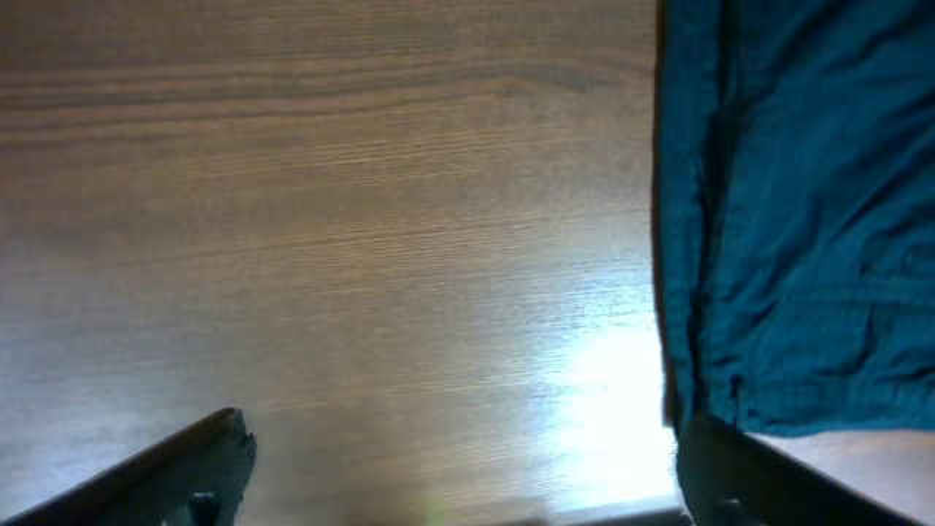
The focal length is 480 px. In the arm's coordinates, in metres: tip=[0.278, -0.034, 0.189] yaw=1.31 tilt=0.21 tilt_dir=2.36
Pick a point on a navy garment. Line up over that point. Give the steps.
Navy garment: at (796, 145)
Going straight down, the gripper lands at: (430, 240)
Gap right in the image ≈ 0.213 m
Gap up in the image ≈ 0.058 m
Image right, in the arm's axes = (cos(yaw), sin(yaw)) = (cos(1.31), sin(1.31)) = (0.258, 0.966)
Image up, in the arm's axes = (-sin(yaw), cos(yaw)) = (-0.966, 0.258)
Move = gap right * image right + gap up * image up = 0.213 * (0.258, 0.966) + 0.058 * (-0.966, 0.258) = (-0.001, 0.221) m
Goal = tip + move = (0.278, -0.034) + (-0.001, 0.221) = (0.277, 0.187) m
Length of the move = sqrt((-0.001)^2 + 0.221^2) = 0.221 m
Lined up to begin with (within 0.02 m)? 0.221 >= 0.02, so no
